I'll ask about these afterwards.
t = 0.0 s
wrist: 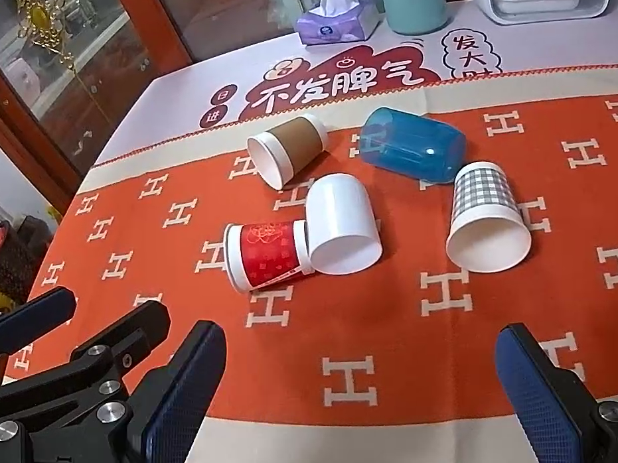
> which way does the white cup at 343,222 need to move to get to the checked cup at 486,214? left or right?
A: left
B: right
B: right
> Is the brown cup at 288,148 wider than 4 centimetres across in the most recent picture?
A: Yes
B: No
A: Yes
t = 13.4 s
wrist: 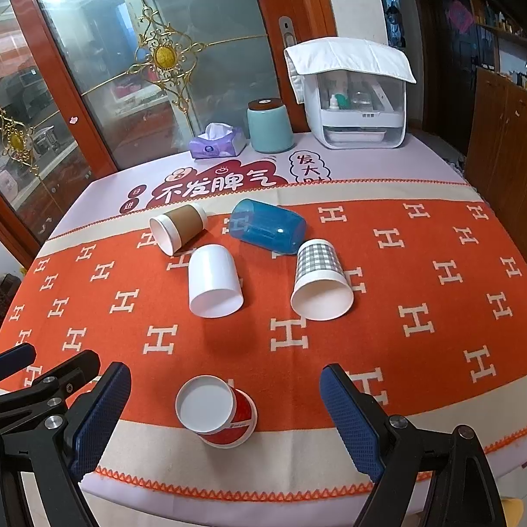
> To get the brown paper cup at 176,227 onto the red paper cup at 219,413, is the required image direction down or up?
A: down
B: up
A: down
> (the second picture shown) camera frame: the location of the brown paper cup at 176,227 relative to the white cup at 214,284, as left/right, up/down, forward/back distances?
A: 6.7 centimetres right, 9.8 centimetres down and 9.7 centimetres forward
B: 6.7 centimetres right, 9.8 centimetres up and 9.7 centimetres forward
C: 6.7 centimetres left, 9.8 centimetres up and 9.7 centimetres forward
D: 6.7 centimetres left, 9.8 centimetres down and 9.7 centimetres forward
C: 6.7 centimetres left, 9.8 centimetres up and 9.7 centimetres forward
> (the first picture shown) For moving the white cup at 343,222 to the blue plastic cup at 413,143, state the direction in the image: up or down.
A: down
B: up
B: up
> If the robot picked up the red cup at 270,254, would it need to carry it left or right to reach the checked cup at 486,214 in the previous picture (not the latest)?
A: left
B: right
B: right
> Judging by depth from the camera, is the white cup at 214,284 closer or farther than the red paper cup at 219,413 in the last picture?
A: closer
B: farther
B: farther
